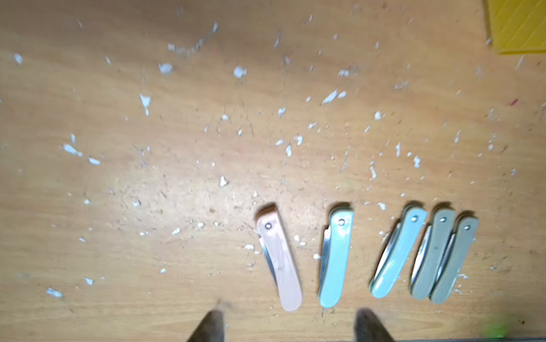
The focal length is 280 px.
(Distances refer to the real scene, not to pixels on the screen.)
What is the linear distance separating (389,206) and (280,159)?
12.1 cm

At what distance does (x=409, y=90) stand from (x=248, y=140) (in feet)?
0.471

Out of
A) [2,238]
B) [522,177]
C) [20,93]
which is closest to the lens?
[20,93]

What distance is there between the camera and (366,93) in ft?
0.747

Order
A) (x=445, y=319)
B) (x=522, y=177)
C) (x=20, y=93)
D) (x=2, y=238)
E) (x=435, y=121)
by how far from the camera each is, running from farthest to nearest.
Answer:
(x=445, y=319), (x=522, y=177), (x=435, y=121), (x=2, y=238), (x=20, y=93)

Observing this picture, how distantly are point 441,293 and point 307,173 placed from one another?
0.210 meters

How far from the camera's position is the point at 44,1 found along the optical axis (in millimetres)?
168

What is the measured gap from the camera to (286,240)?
0.247 meters

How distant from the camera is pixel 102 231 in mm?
219

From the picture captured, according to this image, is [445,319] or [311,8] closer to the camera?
[311,8]

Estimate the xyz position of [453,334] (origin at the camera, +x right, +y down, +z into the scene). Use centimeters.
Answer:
(22.8, 19.3, 35.0)

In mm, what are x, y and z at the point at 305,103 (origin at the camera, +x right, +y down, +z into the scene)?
(26, -50, 220)

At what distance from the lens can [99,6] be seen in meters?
0.175

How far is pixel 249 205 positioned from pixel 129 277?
0.112 m

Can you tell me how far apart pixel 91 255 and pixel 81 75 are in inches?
5.01

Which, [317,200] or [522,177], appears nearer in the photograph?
[317,200]

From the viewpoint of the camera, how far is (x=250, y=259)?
25.4 centimetres

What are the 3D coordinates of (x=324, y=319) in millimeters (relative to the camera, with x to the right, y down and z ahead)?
(55, 146, 297)

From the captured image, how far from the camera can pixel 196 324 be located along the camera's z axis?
264 mm

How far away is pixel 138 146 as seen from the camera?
0.673ft

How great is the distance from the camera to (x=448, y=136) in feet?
0.842

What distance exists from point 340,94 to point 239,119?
83 mm

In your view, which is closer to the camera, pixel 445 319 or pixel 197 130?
pixel 197 130
